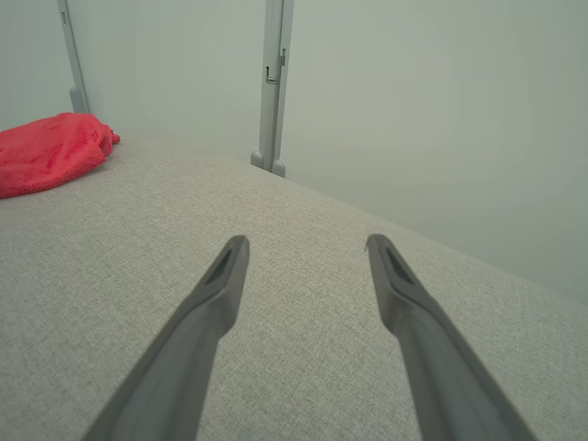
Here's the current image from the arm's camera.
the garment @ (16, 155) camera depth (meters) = 0.31
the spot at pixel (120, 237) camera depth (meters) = 0.26
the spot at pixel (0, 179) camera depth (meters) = 0.28
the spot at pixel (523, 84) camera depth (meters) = 0.42
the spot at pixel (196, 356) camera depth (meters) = 0.07
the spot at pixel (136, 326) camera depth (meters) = 0.19
